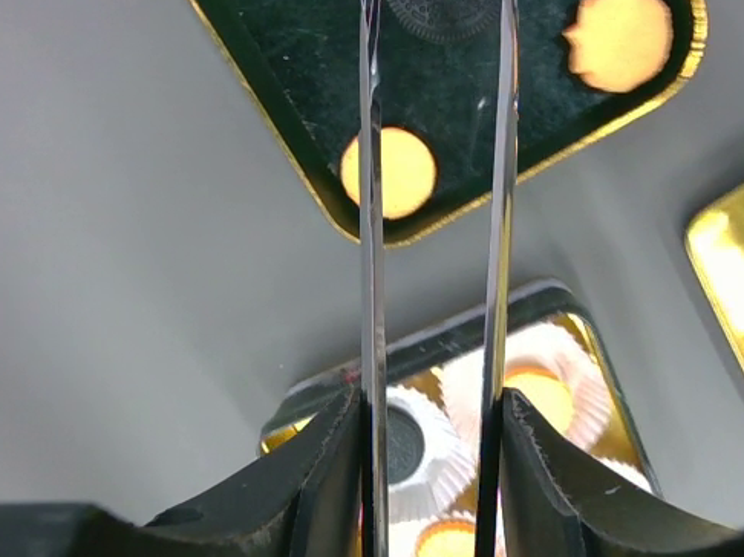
<question>If you cut the photo in half but wanted to keep the orange cookie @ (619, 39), which half would you throw away, right or left?</question>
<answer>left</answer>
<question>Suppose a check flags an error unless the orange cookie sits left of the gripper from the camera's view. Would the check pass?</question>
<answer>no</answer>
